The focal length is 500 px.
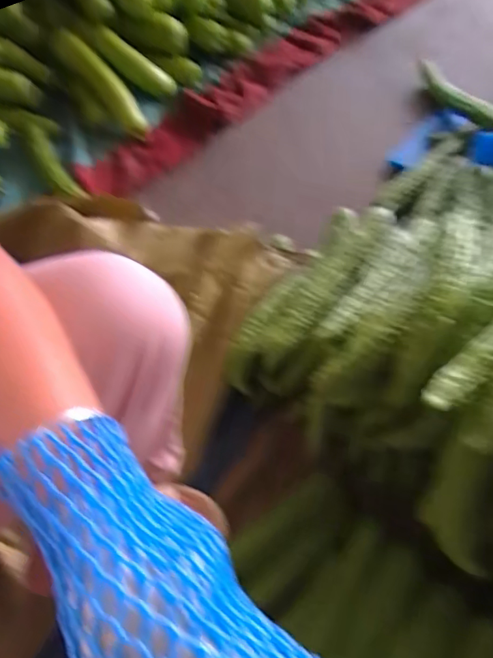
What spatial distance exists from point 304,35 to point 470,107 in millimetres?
435

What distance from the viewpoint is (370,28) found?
50.80 inches

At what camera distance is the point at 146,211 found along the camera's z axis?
87.6 cm

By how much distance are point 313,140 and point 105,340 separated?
0.897 meters

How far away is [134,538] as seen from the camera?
0.266 meters

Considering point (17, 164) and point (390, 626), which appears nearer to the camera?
point (390, 626)

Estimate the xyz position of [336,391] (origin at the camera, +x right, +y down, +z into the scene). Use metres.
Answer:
(0.099, 0.070, 0.559)

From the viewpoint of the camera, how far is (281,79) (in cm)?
113.3

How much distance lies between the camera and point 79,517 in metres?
0.261

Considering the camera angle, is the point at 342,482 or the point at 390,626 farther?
the point at 342,482

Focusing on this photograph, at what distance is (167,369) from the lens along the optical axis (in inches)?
15.79

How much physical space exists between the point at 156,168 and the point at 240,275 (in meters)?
0.335

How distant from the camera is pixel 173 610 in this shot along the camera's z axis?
9.76 inches

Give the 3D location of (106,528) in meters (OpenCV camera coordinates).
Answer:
(-0.073, 0.104, 0.263)

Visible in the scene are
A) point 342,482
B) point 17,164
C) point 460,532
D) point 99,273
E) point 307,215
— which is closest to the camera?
point 99,273

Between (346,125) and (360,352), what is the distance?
75.0 cm

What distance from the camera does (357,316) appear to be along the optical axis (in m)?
0.595

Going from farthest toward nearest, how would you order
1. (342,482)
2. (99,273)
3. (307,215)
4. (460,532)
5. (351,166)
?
(307,215), (351,166), (342,482), (460,532), (99,273)

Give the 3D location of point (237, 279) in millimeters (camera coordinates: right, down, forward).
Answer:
(-16, -81, 833)

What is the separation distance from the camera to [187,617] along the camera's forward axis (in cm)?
25.0

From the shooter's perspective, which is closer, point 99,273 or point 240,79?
point 99,273

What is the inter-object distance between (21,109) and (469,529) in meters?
1.073

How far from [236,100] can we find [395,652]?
103.0cm
